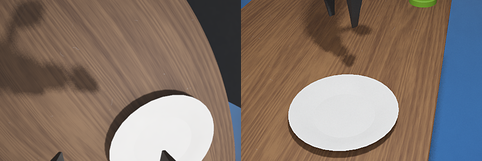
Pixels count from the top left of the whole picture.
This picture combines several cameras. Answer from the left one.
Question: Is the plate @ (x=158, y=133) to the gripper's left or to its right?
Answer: right

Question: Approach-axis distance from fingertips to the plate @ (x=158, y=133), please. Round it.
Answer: Around 14 cm forward.

